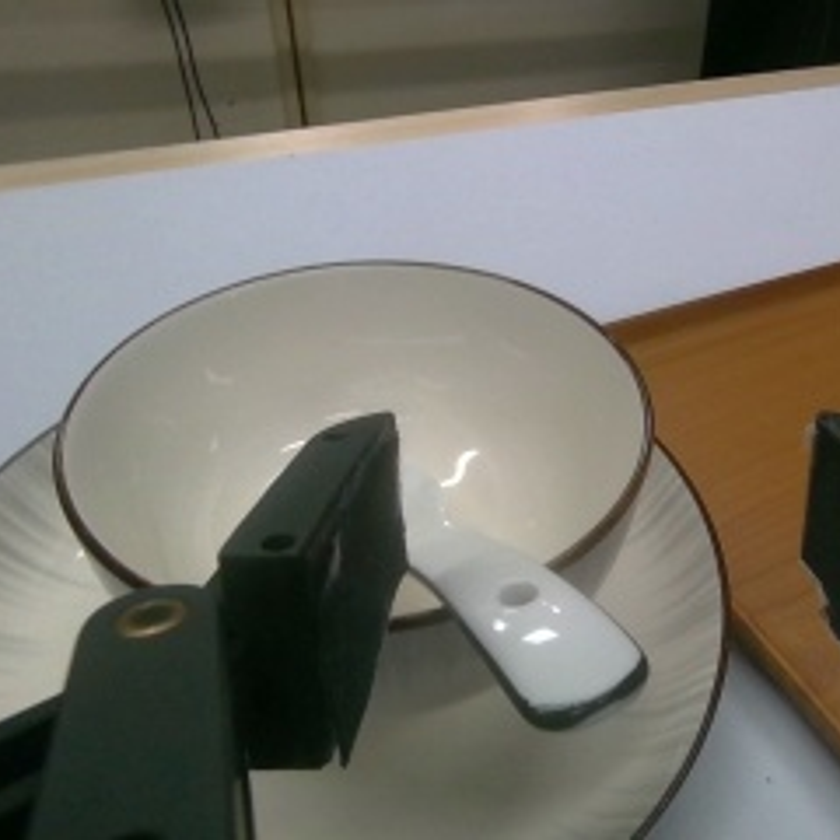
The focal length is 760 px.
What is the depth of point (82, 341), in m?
0.29
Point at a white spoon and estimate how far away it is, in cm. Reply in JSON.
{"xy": [565, 656], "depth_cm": 9.1}
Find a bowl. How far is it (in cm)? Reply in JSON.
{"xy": [316, 344], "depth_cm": 19.8}
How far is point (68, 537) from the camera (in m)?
0.19
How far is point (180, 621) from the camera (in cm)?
6.7
